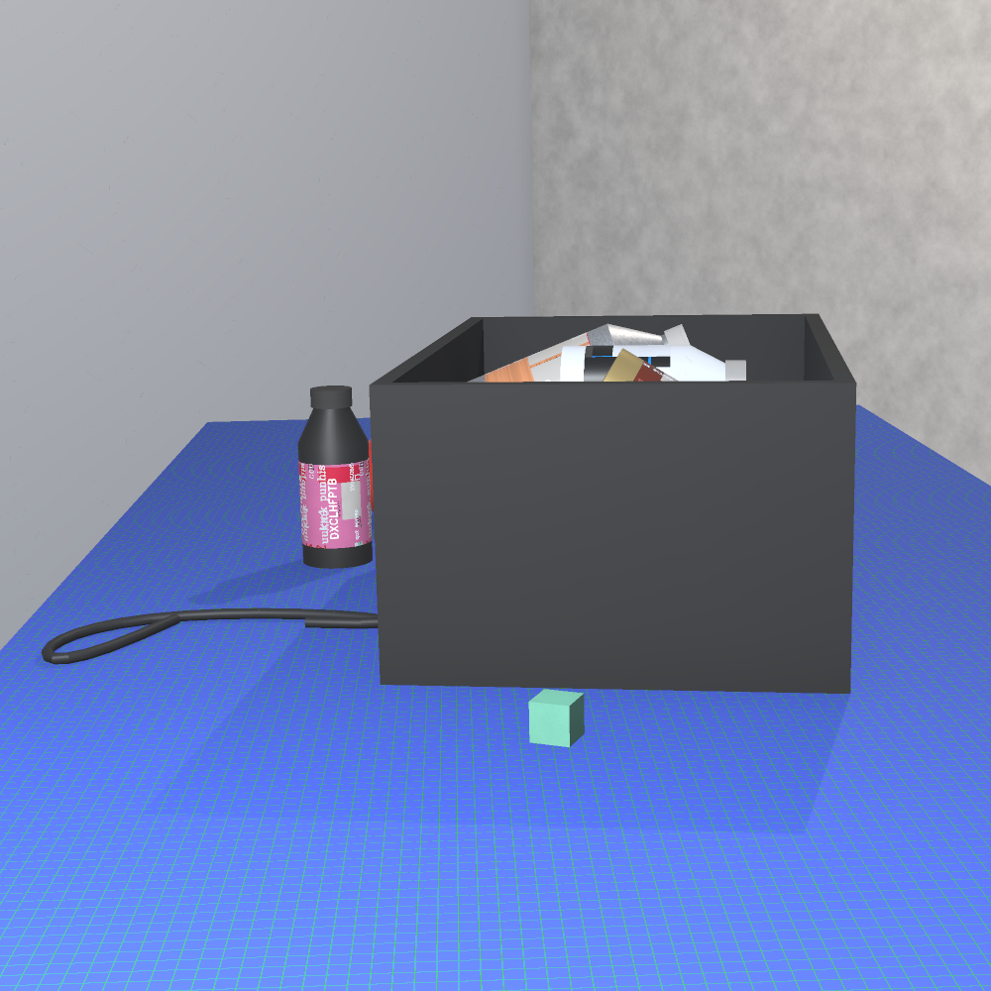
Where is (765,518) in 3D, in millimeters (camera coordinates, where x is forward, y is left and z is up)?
(911, -145, -12)

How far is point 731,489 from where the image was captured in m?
0.911

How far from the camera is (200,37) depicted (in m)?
3.689

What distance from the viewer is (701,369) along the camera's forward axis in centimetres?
107.9

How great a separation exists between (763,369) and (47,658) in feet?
1.843

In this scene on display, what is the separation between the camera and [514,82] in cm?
430.1

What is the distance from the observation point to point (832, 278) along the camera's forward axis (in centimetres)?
372.2

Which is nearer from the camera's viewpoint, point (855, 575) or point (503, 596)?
point (503, 596)

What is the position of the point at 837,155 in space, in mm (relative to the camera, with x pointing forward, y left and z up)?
(3663, -737, 732)

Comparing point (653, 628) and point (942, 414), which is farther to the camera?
point (942, 414)

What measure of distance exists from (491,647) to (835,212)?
2926 millimetres

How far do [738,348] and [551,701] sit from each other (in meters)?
0.483

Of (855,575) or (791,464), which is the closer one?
(791,464)

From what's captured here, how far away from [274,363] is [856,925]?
3.375 meters

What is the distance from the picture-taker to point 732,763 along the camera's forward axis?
2.704 ft

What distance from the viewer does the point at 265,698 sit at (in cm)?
94.0

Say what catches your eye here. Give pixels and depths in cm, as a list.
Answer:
- block (556, 717): 85.1 cm

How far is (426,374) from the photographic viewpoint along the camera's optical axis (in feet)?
3.420
